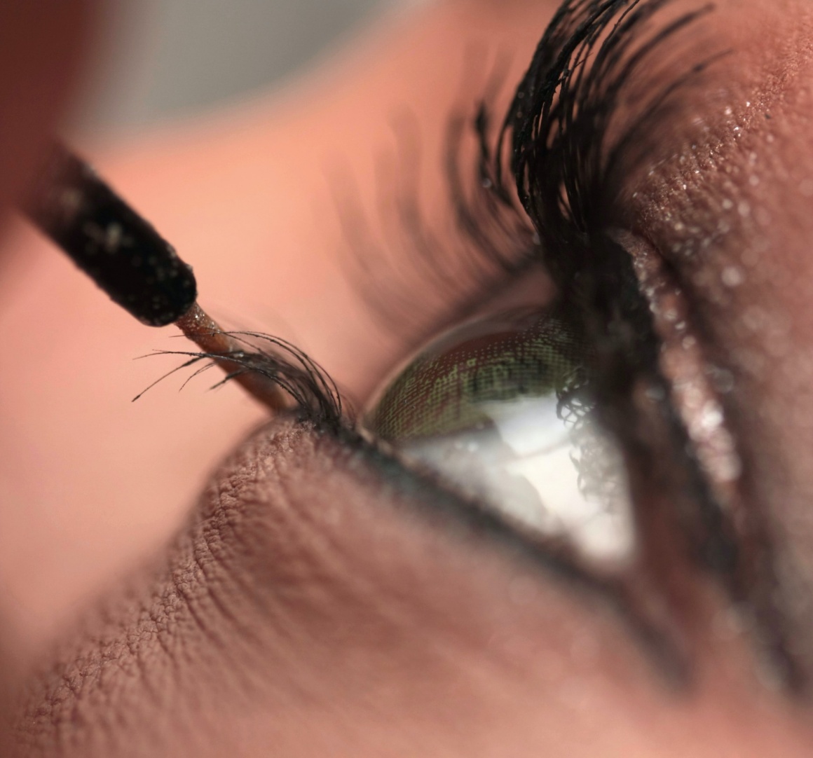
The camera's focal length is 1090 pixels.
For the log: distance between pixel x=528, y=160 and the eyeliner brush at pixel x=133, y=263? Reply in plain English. 2.7 centimetres
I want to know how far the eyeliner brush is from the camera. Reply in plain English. Looks like 5.9 centimetres.
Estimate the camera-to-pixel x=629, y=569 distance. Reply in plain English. Somewhere near 5.6 centimetres.
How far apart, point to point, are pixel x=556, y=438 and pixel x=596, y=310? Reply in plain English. The distance is about 0.8 centimetres.
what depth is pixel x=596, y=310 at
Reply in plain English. It's roughly 6.3 centimetres from the lens.
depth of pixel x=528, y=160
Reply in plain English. Maybe 7.2 centimetres.
